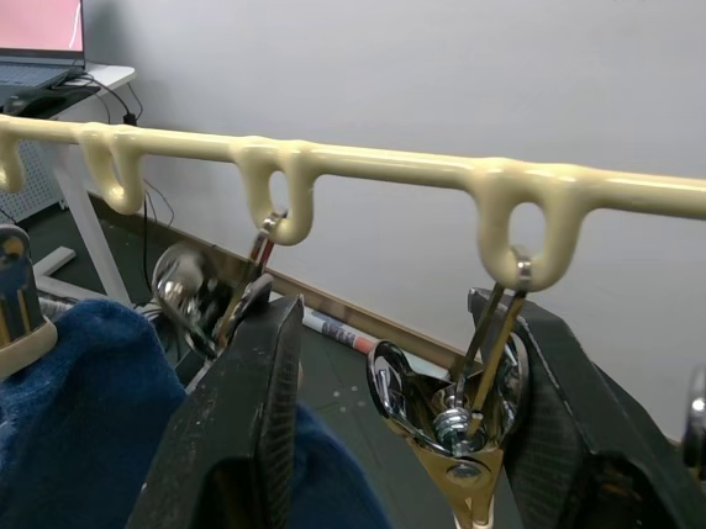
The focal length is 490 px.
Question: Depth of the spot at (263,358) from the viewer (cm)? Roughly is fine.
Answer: 7

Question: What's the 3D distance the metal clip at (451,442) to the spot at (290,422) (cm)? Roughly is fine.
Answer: 3

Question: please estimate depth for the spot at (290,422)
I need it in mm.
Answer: 81

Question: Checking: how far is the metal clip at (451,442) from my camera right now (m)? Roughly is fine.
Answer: 0.08

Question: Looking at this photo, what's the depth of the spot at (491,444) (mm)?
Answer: 80

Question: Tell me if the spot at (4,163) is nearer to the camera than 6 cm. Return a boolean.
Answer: False

